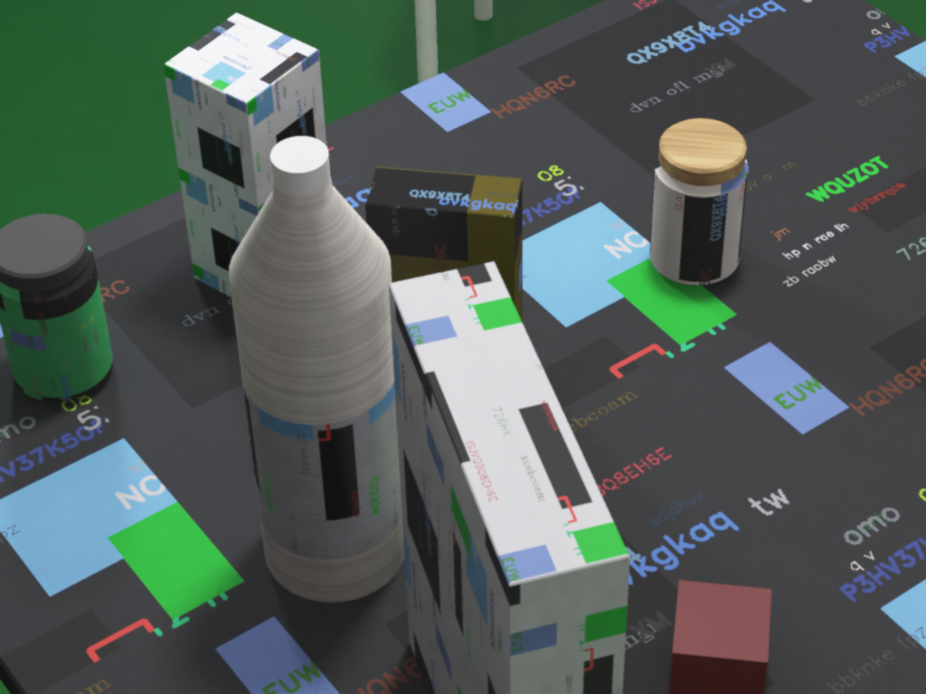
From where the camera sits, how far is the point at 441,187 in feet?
4.268

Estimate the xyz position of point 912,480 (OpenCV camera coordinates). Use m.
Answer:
(0.285, 0.085, 1.343)

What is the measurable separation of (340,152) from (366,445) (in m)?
0.446

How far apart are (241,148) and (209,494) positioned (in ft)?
0.733

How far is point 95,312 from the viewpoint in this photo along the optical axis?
1.374 meters

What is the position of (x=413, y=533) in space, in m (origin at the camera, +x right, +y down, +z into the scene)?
(-0.027, 0.101, 1.150)

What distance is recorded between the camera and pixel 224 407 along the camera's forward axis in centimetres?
140.1

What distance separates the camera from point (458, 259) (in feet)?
4.302

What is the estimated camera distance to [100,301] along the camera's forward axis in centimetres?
138.2

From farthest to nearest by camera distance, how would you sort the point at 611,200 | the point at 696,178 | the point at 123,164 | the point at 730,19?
1. the point at 123,164
2. the point at 730,19
3. the point at 611,200
4. the point at 696,178

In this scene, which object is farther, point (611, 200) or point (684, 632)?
point (611, 200)

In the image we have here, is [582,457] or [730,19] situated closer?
[582,457]

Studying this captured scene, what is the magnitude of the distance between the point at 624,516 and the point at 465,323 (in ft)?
1.083

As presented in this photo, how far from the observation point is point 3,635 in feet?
4.155

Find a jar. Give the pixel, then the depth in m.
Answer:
(52, 309), 1.344 m

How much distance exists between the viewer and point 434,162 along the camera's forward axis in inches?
62.29

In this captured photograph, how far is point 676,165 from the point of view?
1409 mm

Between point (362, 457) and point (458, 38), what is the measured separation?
2.129 meters
